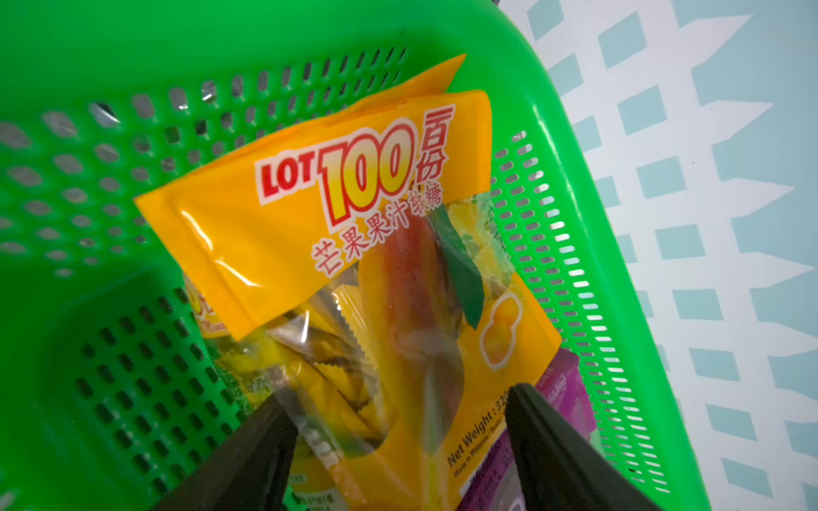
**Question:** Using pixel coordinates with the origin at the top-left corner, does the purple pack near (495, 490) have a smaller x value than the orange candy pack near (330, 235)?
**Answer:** no

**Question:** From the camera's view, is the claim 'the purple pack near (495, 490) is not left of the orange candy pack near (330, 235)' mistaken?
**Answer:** no

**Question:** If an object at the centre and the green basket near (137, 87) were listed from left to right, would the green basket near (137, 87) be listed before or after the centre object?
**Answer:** before

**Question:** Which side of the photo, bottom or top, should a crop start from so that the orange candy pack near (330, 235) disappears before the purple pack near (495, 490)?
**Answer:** top

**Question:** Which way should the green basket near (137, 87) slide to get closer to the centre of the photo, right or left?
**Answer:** right

